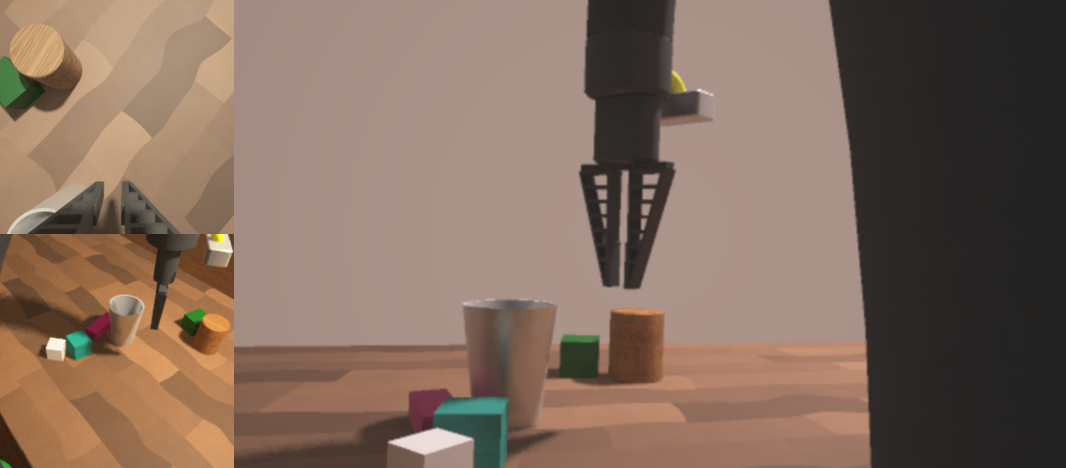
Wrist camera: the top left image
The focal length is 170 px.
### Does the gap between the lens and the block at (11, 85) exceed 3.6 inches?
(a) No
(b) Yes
(b)

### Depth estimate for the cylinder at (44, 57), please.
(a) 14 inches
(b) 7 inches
(b)

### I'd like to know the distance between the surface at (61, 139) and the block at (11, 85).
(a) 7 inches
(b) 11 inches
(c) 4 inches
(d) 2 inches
(c)

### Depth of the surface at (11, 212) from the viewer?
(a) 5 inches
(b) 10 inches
(b)

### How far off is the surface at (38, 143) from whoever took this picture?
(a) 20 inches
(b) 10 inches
(b)

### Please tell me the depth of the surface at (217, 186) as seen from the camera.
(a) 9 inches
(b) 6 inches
(a)

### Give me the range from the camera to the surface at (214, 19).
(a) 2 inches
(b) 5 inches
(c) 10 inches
(c)

